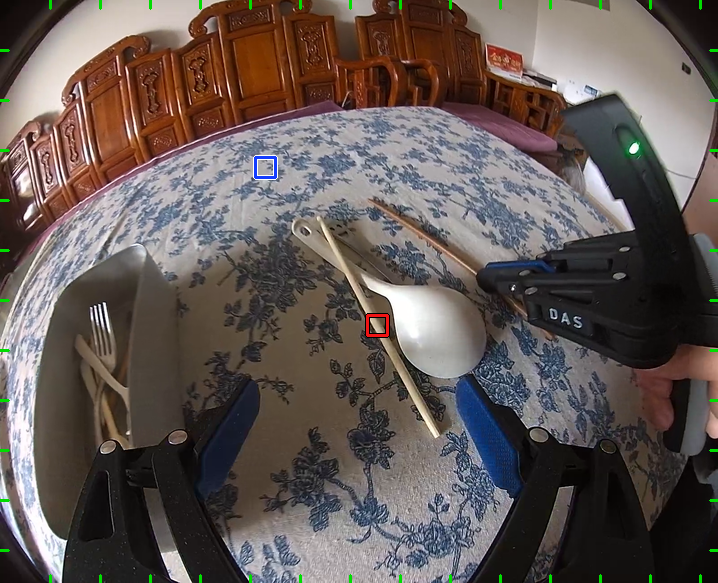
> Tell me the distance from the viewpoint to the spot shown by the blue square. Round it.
around 33 cm
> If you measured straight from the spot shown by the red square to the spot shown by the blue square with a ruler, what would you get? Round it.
around 29 cm
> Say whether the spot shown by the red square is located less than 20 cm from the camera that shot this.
yep
